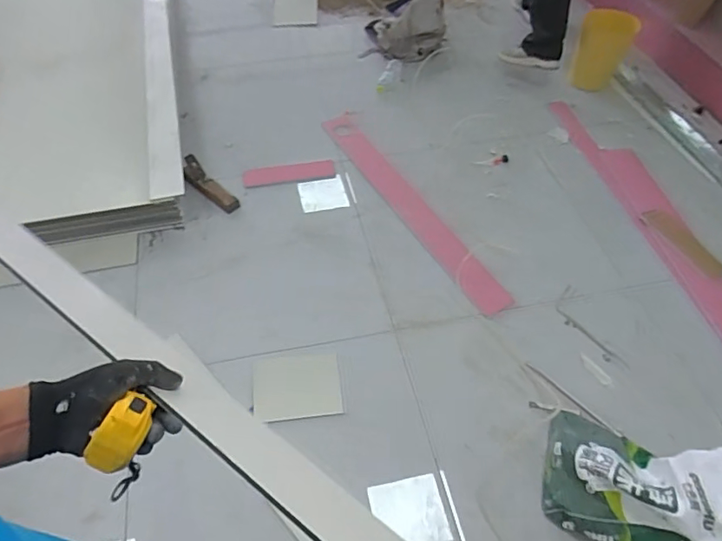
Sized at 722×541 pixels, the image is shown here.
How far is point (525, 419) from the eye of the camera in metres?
1.30

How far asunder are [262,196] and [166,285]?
0.47 metres

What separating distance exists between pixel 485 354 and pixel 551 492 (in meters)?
0.37

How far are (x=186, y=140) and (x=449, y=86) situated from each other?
100.2 centimetres

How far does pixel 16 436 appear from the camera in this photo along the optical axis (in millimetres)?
411

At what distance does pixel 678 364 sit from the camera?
1.38 m

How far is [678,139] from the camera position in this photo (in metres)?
1.65

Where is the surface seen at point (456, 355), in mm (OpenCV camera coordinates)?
(264, 238, 1436)

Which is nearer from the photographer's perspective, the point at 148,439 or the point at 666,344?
the point at 148,439

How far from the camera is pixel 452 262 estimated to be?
154.0 centimetres

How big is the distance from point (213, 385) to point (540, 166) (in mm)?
1253

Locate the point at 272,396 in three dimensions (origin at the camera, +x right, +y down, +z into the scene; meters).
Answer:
(-0.257, 0.361, 1.439)

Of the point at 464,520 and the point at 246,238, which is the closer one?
the point at 464,520

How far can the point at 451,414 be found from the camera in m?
1.34

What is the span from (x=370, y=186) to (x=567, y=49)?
2.536 ft

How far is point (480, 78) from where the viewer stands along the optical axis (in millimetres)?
1818

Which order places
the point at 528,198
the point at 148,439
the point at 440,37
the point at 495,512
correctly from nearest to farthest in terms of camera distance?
the point at 148,439, the point at 495,512, the point at 528,198, the point at 440,37

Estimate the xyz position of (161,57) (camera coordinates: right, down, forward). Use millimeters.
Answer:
(-765, -816, 1874)

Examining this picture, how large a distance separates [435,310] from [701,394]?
0.68 m

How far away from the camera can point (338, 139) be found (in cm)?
191.7

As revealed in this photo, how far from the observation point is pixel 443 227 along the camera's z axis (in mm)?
1592

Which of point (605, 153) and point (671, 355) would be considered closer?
point (671, 355)

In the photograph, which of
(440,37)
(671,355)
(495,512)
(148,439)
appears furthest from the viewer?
(440,37)
